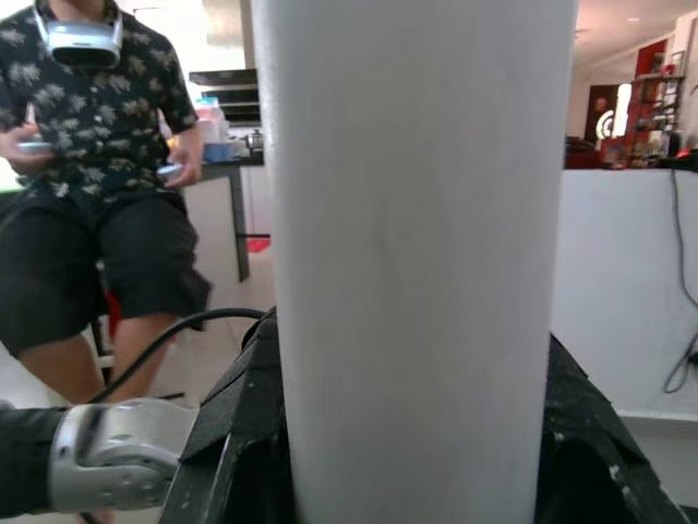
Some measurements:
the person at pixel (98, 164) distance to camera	1.139 metres
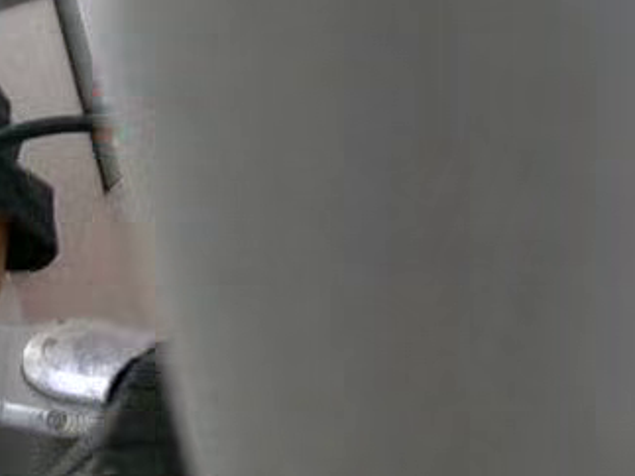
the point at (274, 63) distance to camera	0.050 metres
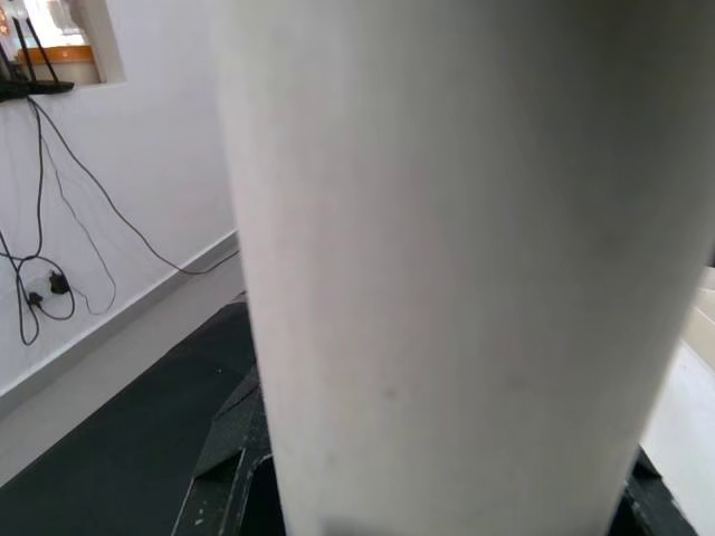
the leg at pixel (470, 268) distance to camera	0.044 metres
